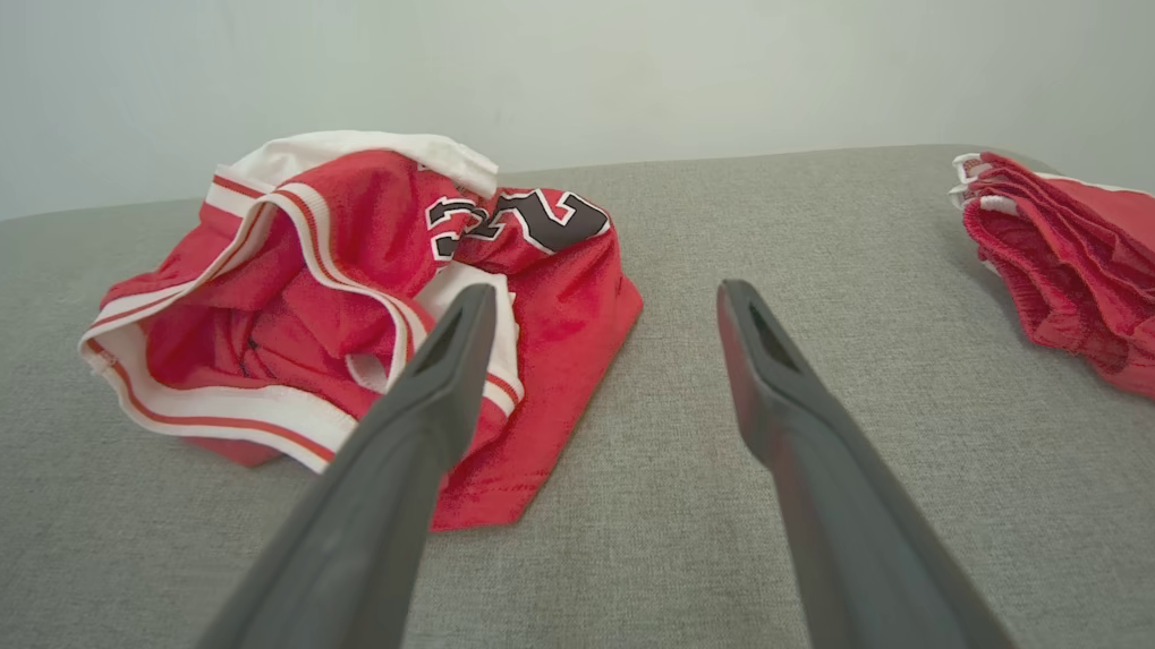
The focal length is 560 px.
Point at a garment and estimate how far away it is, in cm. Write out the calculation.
Position in the image: (249, 344)
Edges: (301, 461), (442, 137)
Size in pixels = √((442 − 301)² + (461 − 137)²) = 353 px
Real size ≈ 14.7 cm
Distance = focal length × real size / size in pixels = 560 × 14.7 / 353 = 23.3 cm
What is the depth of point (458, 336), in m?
0.094
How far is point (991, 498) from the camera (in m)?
0.196
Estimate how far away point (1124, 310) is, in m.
0.217
